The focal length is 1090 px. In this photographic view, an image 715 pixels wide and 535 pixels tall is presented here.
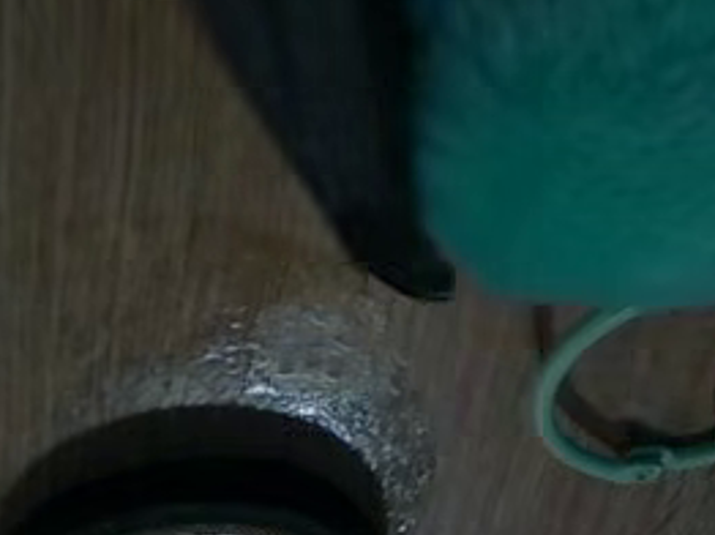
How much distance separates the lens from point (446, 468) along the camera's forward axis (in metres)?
0.155

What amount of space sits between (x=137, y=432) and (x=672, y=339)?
74 millimetres

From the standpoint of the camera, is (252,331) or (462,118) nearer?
(462,118)

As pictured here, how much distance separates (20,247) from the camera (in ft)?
0.459

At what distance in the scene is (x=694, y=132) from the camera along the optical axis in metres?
0.070

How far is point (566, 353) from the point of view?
0.476 feet

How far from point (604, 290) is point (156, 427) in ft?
0.283

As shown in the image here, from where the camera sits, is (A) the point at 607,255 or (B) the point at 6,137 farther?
(B) the point at 6,137

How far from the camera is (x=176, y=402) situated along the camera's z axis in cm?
15.0

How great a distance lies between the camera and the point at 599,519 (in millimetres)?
159

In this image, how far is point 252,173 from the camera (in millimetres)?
137

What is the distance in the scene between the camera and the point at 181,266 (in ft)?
0.464

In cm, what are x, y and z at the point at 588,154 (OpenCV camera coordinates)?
(1.5, -0.7, 7.2)

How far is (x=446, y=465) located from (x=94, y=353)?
1.96 inches

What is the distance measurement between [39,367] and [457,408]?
5.5 centimetres

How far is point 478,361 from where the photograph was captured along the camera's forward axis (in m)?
0.148

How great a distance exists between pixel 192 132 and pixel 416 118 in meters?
0.062

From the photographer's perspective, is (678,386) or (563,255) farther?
(678,386)

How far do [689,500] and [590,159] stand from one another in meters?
0.101

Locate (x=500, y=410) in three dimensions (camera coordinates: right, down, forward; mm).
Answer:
(20, 20, 151)

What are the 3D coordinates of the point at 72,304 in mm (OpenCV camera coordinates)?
(-35, 5, 143)
